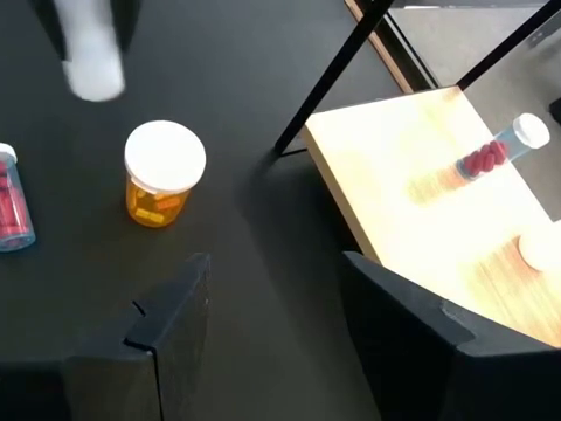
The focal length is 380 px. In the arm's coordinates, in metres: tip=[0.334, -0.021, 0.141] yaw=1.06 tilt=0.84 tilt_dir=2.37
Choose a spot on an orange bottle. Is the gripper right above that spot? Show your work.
Orange bottle: at (160, 176)
Going straight down, the gripper lands at: (198, 338)
Error right in the picture ≈ -0.036 m
Error up in the picture ≈ 0.075 m
Picture right, in the arm's axes = (cos(yaw), sin(yaw)) = (cos(1.06), sin(1.06)) = (0.489, 0.872)
Picture up, in the arm's axes = (-sin(yaw), cos(yaw)) = (-0.872, 0.489)
Move = error right × picture right + error up × picture up = -0.036 × (0.489, 0.872) + 0.075 × (-0.872, 0.489) = (-0.083, 0.005) m
New position = tip + move = (0.334, -0.021) + (-0.083, 0.005) = (0.251, -0.016) m
Distance to move = √((-0.083)² + 0.005²) = 0.083 m
Lined up (within 0.02 m)? 0.083 ≥ 0.02, so no
